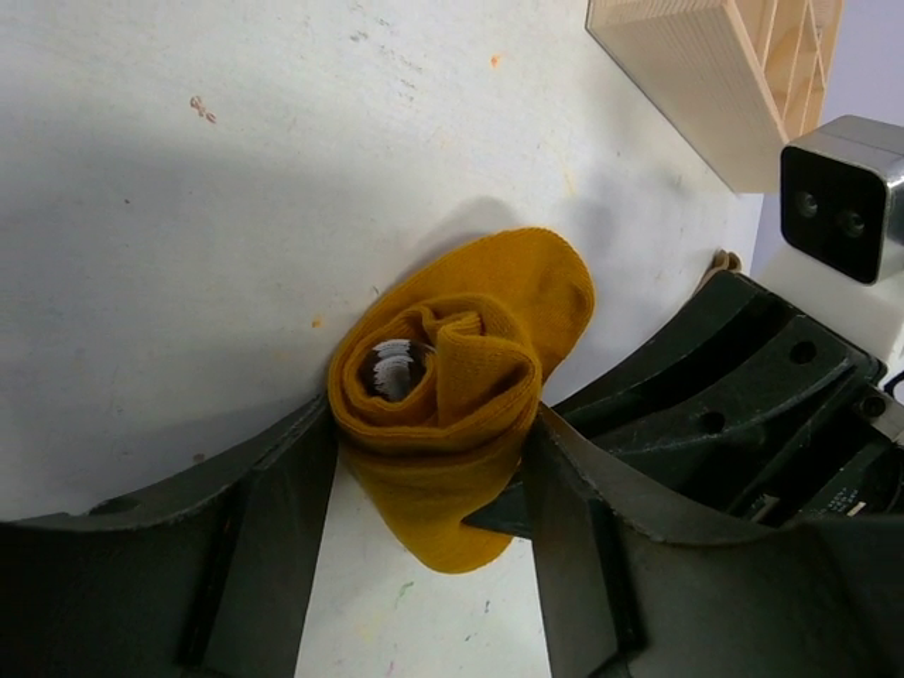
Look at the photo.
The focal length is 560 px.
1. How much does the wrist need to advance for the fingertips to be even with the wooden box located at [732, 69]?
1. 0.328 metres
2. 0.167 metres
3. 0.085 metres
2.
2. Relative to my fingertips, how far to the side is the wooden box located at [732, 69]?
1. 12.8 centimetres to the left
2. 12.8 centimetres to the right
2.
